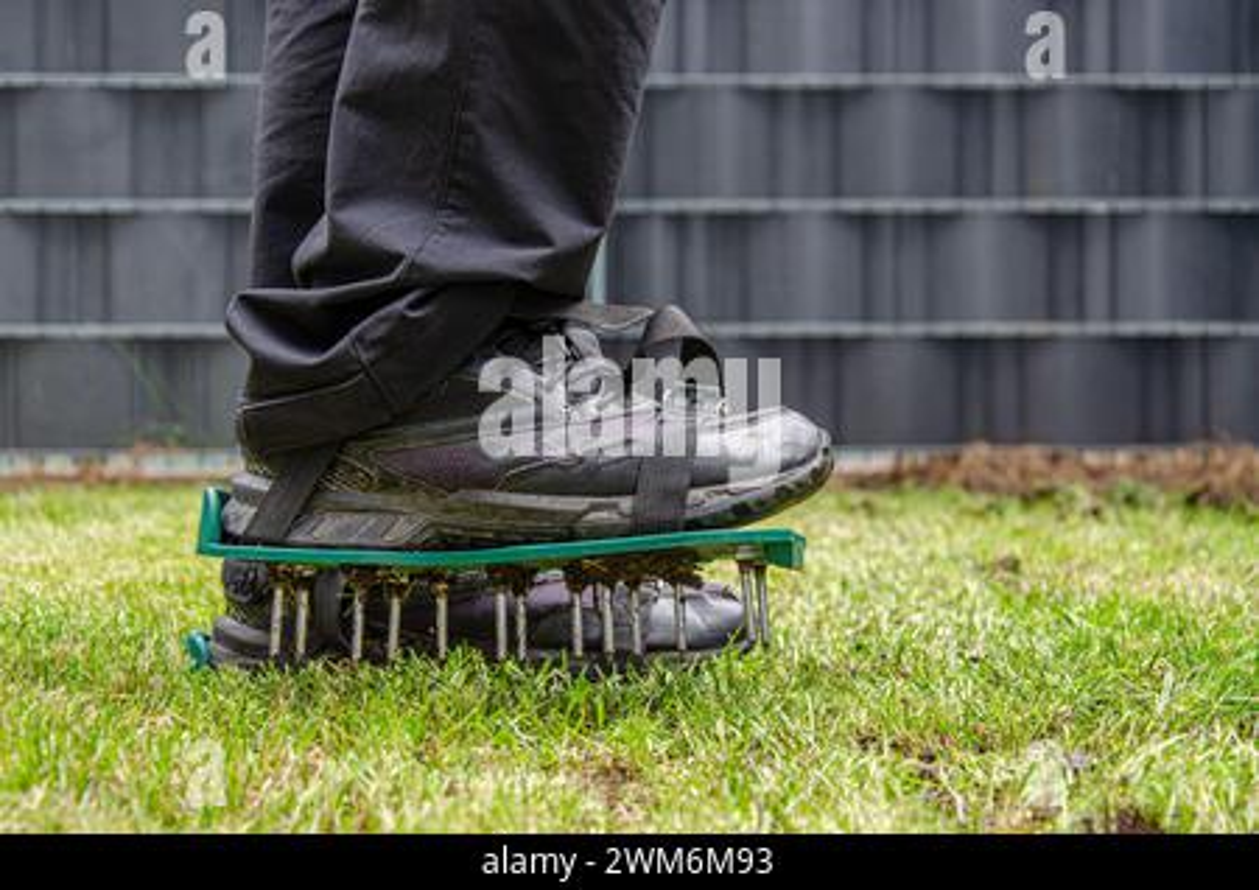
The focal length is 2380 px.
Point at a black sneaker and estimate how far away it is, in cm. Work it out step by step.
Location: (549, 471)
Edge pixels: (236, 488), (829, 443)
Size in the image = sqrt((829 - 236)**2 + (488 - 443)**2) = 595 px
Physical size ~ 29.3 cm
Depth = focal length * physical size / size in the image = 2380 * 29.3 / 595 = 117.2 cm
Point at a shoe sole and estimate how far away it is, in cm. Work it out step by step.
Location: (510, 513)
Edge pixels: (225, 524), (829, 474)
Size in the image = sqrt((829 - 225)**2 + (524 - 474)**2) = 606 px
Physical size ~ 29.9 cm
Depth = focal length * physical size / size in the image = 2380 * 29.9 / 606 = 117.4 cm
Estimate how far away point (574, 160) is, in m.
1.17
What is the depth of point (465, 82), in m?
1.13
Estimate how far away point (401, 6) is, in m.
1.13
